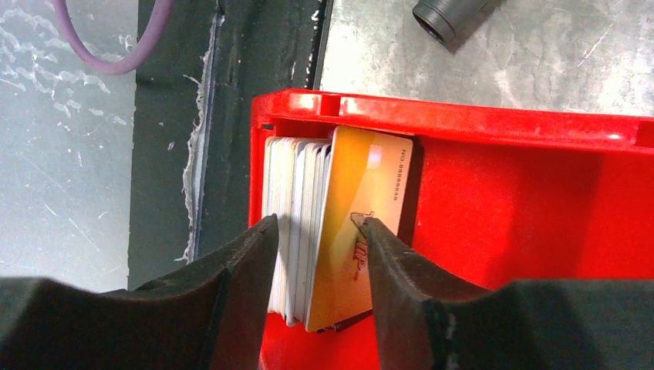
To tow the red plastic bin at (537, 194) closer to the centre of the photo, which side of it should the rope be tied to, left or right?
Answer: Left
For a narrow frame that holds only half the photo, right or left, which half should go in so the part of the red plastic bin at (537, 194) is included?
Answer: Right
